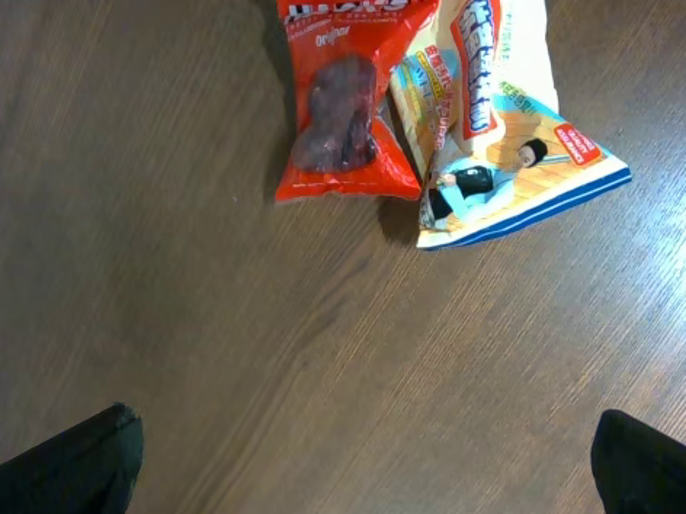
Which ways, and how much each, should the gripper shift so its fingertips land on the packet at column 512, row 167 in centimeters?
right by 8.9 centimetres, up by 0.3 centimetres, forward by 21.6 centimetres
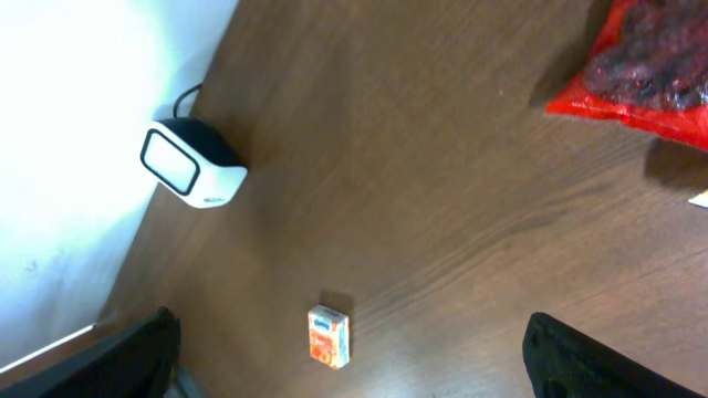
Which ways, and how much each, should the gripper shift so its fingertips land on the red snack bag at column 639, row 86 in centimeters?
right by 18.3 centimetres, up by 4.2 centimetres, forward by 16.5 centimetres
